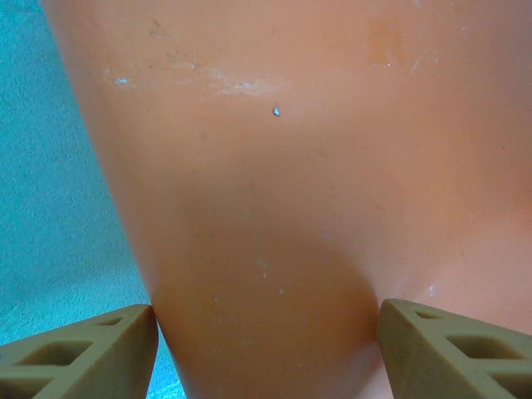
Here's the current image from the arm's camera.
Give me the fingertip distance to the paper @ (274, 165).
Looks like 4.3 cm.
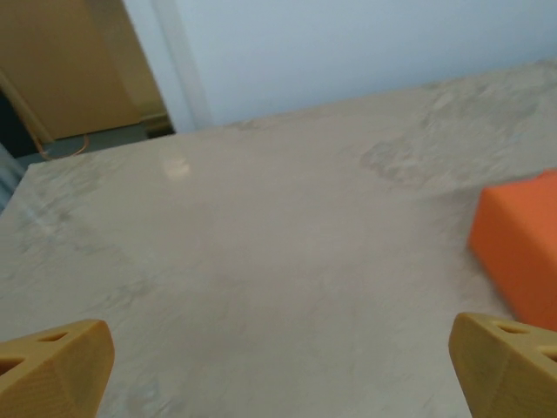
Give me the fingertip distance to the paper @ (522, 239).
Looks like 21.4 cm.
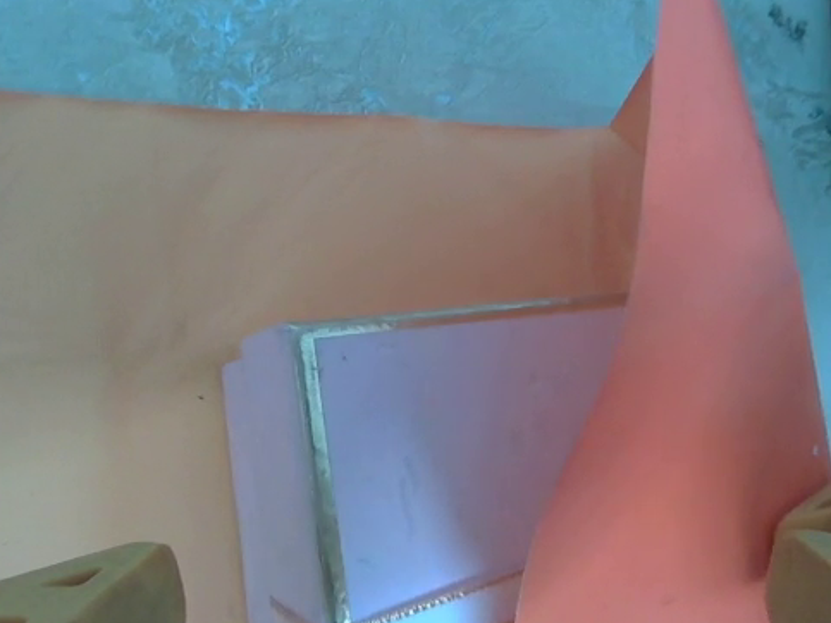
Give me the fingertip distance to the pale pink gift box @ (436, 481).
Looks like 3.1 cm.
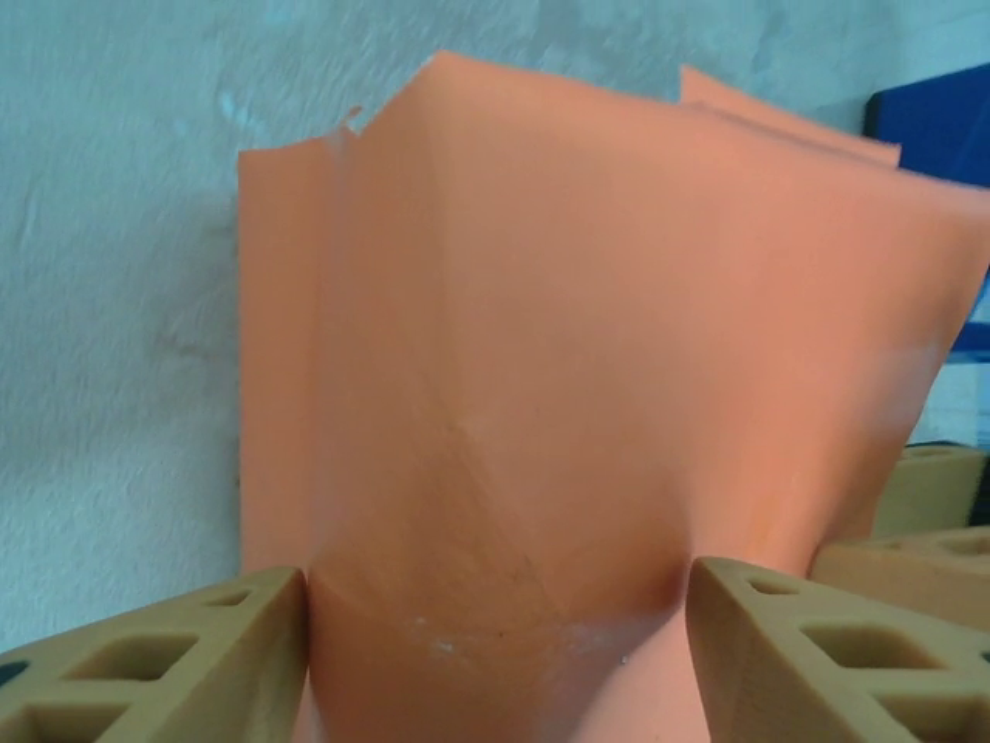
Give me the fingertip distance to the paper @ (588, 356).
Looks like 4.1 cm.
